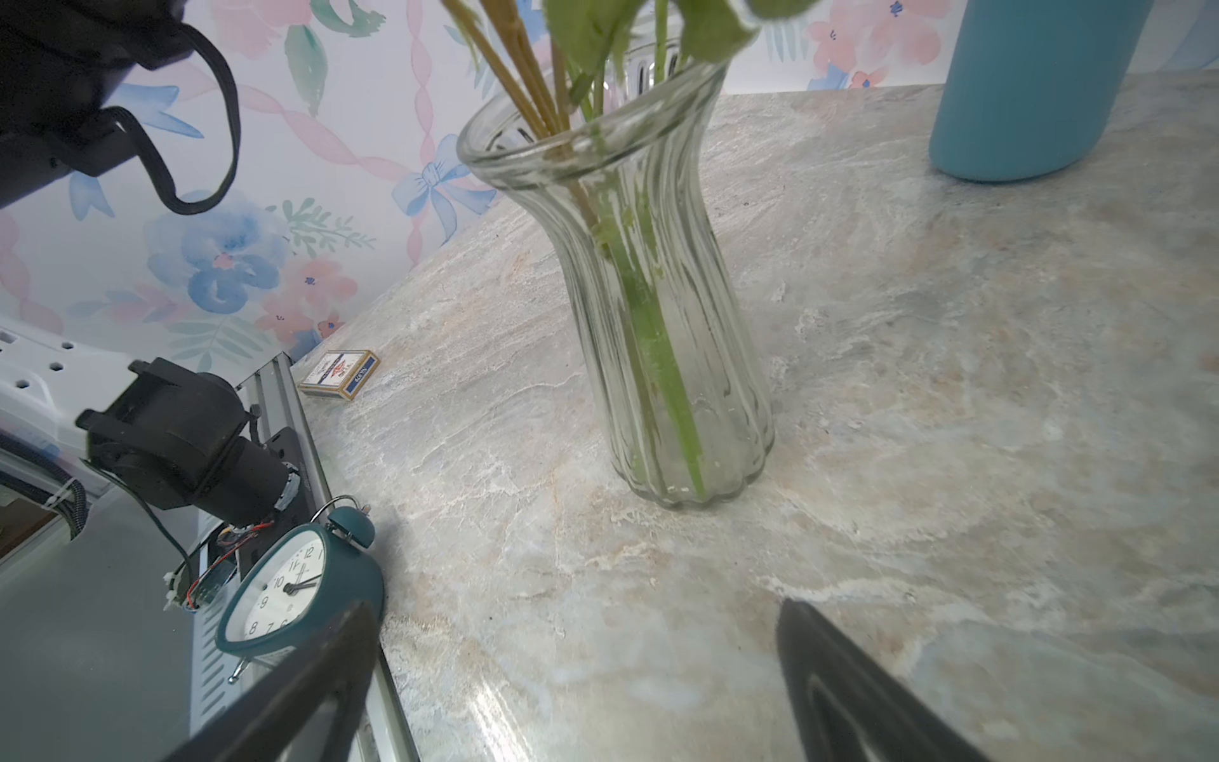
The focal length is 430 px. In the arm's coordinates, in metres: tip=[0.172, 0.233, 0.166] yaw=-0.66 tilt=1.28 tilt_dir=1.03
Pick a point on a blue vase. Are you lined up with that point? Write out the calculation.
Blue vase: pixel (1039, 67)
Spot straight below the gripper: (691, 737)
Gap right in the picture ≈ 0.300 m
Gap up in the picture ≈ 0.299 m
Picture right, in the arm's axes = (cos(yaw), sin(yaw)) = (cos(-0.66), sin(-0.66)) = (0.790, -0.613)
Picture up, in the arm's axes = (-sin(yaw), cos(yaw)) = (0.613, 0.790)
Move = gap right × picture right + gap up × picture up = 0.300 × (0.790, -0.613) + 0.299 × (0.613, 0.790) = (0.420, 0.052) m
Goal = tip + move = (0.172, 0.233) + (0.420, 0.052) = (0.592, 0.285) m
Distance to move = √(0.420² + 0.052²) = 0.423 m
Lined up (within 0.02 m)? 0.423 ≥ 0.02, so no
